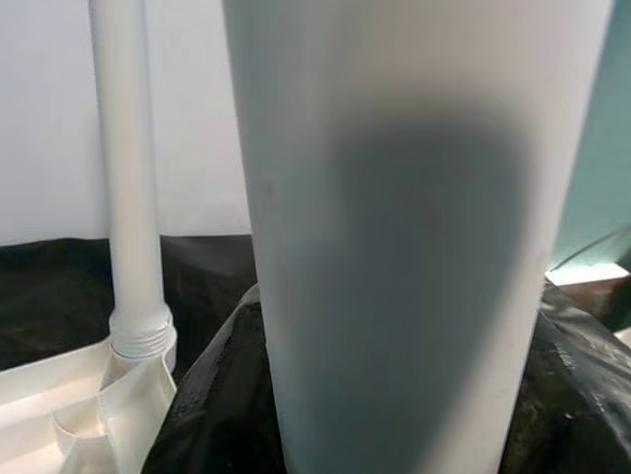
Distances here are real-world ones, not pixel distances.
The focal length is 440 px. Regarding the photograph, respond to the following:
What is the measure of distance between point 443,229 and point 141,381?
379mm

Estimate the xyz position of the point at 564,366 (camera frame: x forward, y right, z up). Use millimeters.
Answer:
(61, 35, -18)

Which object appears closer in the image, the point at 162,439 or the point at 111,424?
the point at 162,439

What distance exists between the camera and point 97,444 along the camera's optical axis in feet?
1.093

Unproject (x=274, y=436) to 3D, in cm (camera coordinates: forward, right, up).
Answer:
(6.1, -0.6, -2.8)

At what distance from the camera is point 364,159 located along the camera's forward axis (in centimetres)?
4.7

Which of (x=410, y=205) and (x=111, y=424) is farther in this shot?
(x=111, y=424)

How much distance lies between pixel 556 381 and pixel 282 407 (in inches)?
1.49

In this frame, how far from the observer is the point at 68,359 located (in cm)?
36.6

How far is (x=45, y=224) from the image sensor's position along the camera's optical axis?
46.6 cm

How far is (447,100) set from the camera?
44mm

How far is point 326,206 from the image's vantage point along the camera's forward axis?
0.051 meters

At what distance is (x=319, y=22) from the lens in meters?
0.044

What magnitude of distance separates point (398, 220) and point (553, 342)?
3.6 centimetres

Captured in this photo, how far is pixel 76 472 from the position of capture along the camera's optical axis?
317mm

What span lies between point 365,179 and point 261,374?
33mm

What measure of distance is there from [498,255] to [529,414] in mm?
24

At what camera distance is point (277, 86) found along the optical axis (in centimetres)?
4.9

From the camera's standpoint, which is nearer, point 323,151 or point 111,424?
point 323,151

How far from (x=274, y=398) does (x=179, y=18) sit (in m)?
0.458

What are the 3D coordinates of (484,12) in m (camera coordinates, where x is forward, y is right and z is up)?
(0.041, 0.016, 0.021)
